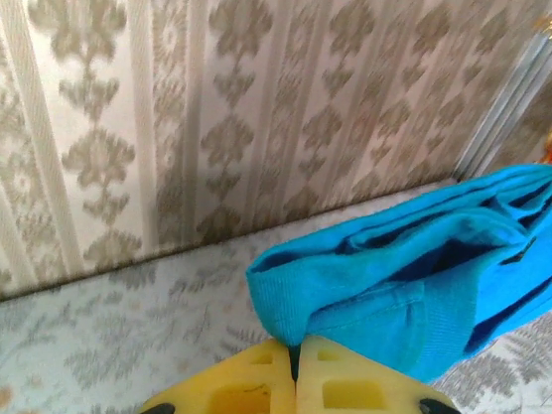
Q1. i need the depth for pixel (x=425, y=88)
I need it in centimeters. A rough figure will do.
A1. 59

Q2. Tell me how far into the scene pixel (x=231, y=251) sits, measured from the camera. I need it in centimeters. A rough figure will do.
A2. 55

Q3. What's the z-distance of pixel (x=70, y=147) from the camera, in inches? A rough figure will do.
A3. 15

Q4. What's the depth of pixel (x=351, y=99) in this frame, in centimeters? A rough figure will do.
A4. 52

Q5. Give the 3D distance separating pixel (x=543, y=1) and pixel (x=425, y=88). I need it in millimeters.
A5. 234

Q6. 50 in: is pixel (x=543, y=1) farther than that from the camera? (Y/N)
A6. N

